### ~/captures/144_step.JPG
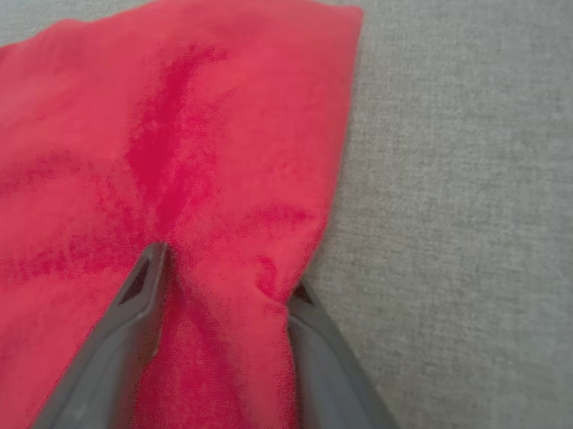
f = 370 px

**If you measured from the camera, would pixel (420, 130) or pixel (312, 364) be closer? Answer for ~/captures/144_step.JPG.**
pixel (312, 364)

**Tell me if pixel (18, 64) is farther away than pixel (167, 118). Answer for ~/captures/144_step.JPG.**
yes

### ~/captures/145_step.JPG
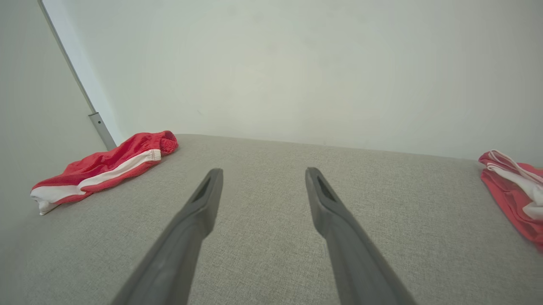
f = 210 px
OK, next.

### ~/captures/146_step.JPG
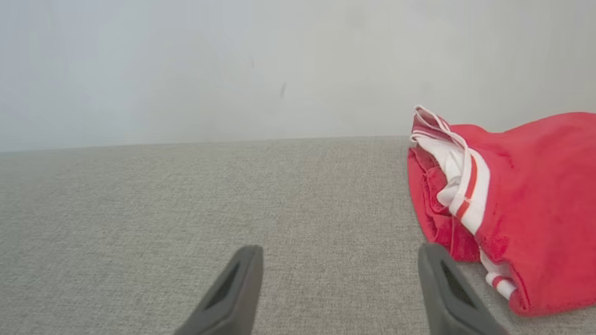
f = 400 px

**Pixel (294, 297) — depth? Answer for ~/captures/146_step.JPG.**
~18.2 cm

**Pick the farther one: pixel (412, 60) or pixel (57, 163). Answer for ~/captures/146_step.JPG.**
pixel (412, 60)

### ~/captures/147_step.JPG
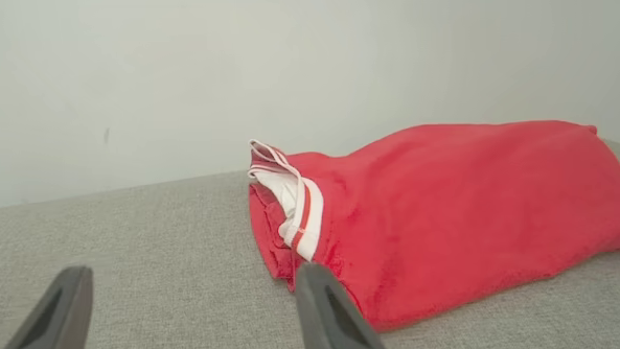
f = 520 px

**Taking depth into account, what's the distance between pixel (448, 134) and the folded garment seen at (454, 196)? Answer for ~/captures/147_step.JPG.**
~7.9 cm

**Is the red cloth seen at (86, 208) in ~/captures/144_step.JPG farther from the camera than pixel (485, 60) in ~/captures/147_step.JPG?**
no

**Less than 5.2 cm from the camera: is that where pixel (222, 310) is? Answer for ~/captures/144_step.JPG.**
no

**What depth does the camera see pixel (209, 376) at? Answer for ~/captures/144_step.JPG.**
~8.2 cm

